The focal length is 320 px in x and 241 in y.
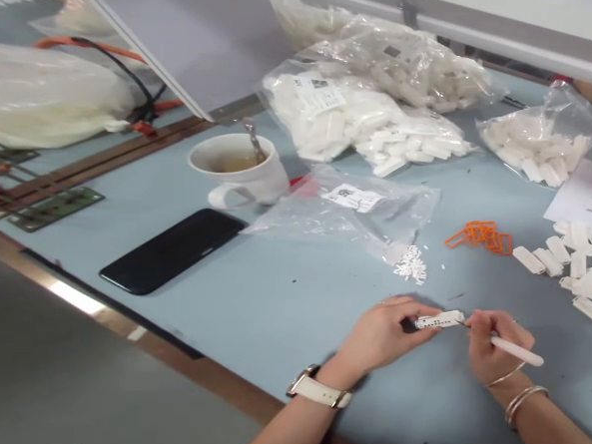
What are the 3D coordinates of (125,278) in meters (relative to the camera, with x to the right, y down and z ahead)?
(-0.194, 0.099, 0.569)

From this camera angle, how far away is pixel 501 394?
0.840ft

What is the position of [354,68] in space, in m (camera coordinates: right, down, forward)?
(0.095, -0.358, 0.611)

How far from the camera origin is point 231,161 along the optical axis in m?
0.570

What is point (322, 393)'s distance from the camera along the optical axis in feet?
1.018

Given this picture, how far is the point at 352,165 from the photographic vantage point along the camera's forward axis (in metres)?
0.611

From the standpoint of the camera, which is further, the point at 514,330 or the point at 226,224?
the point at 226,224

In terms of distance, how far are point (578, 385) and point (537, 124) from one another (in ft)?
1.871

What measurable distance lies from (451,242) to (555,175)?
0.251 m

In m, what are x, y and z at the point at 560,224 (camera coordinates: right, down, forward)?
(0.366, -0.003, 0.370)

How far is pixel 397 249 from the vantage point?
1.474 ft

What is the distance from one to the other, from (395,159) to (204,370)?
0.448 metres

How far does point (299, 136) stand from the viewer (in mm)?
608

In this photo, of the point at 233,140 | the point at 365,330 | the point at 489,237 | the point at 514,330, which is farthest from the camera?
the point at 233,140

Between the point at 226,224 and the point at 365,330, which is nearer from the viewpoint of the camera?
the point at 365,330

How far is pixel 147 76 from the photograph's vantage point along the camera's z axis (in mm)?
866

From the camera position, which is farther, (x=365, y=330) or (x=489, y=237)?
(x=489, y=237)

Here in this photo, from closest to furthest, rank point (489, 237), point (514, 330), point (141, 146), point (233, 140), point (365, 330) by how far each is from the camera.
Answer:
point (514, 330)
point (365, 330)
point (489, 237)
point (233, 140)
point (141, 146)

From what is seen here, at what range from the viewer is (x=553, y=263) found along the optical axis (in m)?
0.339

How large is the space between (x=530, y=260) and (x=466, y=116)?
0.473 meters

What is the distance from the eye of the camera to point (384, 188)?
0.502 meters

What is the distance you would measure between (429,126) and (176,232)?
1.419ft

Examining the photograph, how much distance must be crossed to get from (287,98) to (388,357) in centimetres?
53.1
